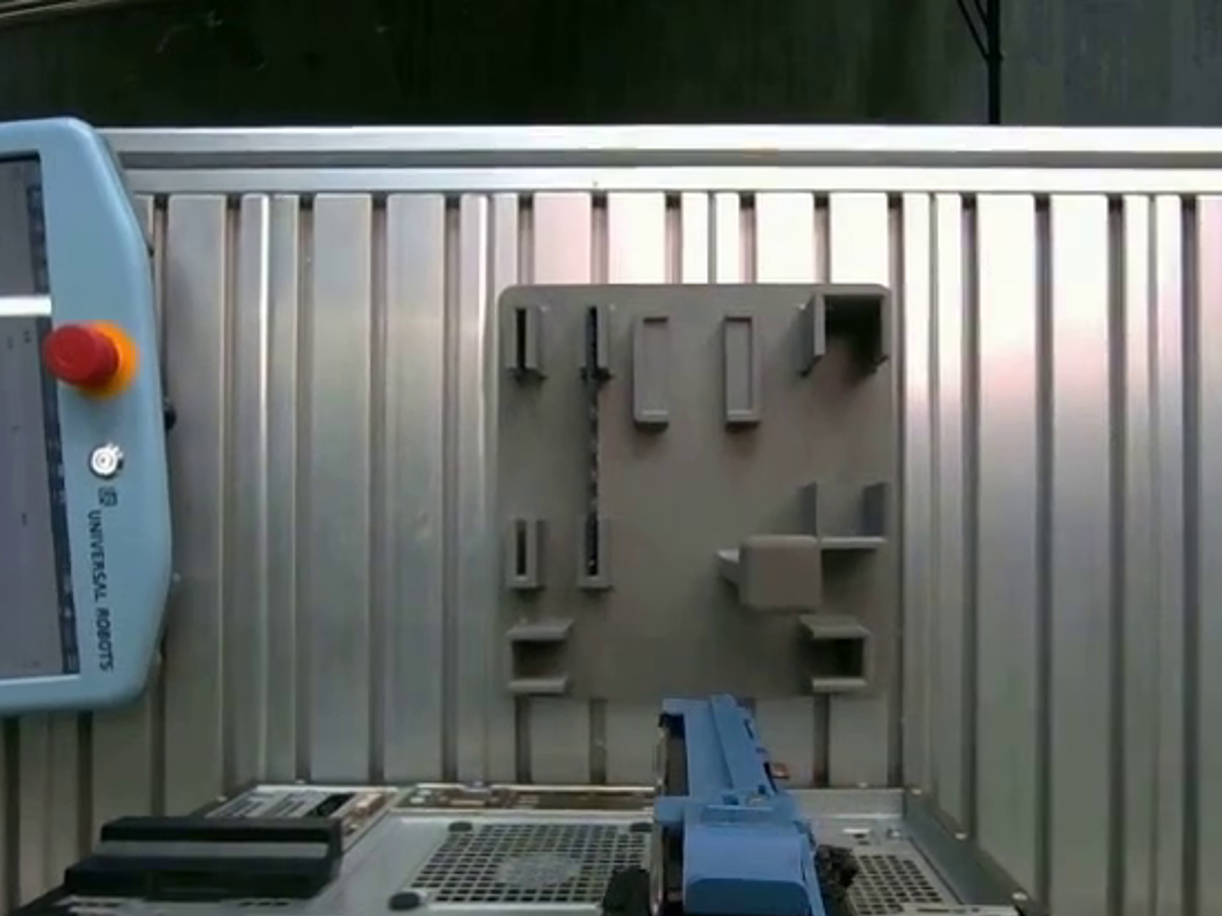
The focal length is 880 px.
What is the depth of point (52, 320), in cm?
42.5
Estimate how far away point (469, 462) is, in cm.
46.6
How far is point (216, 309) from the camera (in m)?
0.467
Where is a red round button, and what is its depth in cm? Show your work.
Position in the image: (78, 353)
Edges: (72, 385), (92, 326)
Size in pixels = √((92 − 72)² + (385 − 326)²) = 62 px
True size ≈ 2.9 cm
Distance = focal length × true size / size in pixels = 880 × 2.9 / 62 = 41.2 cm
